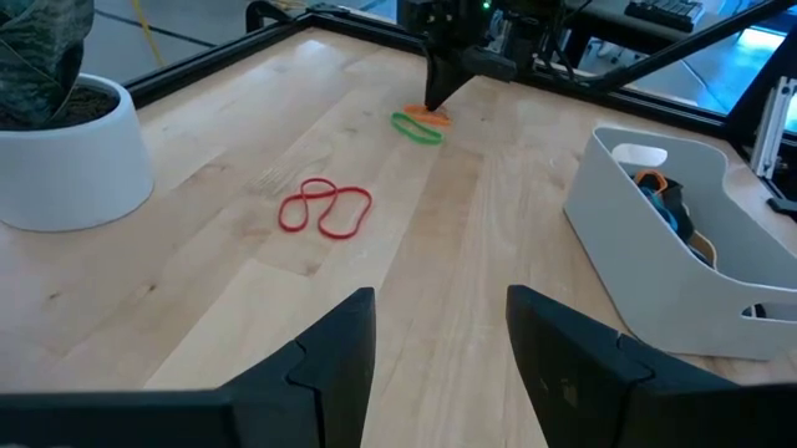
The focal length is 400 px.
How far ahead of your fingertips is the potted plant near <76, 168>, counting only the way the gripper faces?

15.0 cm.

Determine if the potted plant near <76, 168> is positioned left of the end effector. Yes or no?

Yes.

